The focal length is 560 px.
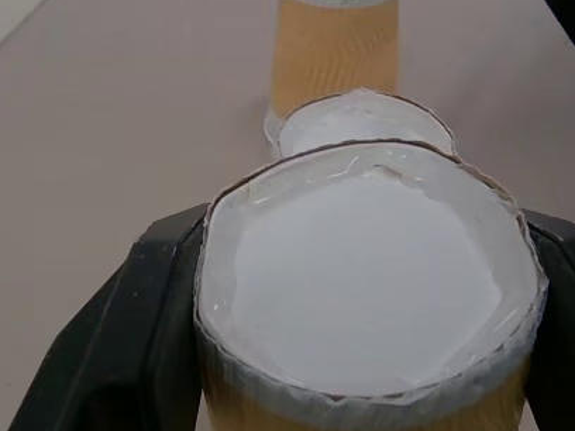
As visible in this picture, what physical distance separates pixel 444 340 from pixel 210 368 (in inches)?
1.19

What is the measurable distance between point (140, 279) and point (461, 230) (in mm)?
47

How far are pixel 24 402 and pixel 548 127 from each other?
292mm

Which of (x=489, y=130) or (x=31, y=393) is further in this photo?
(x=489, y=130)

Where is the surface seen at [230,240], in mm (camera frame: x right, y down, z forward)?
(-9, 4, 84)

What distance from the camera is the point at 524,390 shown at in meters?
0.08

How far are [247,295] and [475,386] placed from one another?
31 mm

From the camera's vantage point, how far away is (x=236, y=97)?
30.1 centimetres

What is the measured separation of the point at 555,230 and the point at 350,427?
4.1 cm

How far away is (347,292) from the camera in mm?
78

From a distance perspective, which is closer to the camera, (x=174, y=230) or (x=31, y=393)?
(x=31, y=393)

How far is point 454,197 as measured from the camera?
8.7 cm

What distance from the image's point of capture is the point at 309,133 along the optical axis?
0.17 m

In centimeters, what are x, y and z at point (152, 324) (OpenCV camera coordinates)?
(-1.5, 1.3, 6.5)

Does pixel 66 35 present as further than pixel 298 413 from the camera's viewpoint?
Yes

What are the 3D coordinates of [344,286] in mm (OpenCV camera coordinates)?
(8, 10, 78)

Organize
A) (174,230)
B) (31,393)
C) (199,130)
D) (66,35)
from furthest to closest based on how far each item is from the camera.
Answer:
1. (66,35)
2. (199,130)
3. (174,230)
4. (31,393)

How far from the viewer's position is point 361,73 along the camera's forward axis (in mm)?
239

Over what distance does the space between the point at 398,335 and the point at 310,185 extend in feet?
0.10

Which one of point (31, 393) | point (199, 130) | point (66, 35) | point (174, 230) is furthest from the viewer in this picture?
point (66, 35)

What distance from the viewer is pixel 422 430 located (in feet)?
0.22

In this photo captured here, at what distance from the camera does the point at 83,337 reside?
0.07 metres

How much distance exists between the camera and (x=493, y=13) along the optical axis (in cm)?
40.0
